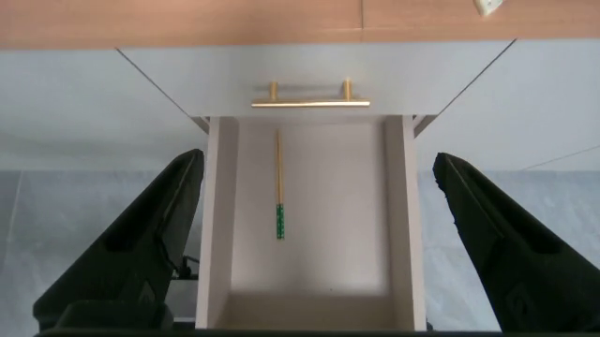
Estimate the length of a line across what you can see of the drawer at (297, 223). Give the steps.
True size ~ 37.2 cm
Endpoints: (203, 223), (419, 223)
Apparent size = 419 - 203 = 216 px
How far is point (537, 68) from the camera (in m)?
0.318
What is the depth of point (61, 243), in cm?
103.8
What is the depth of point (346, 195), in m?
0.638
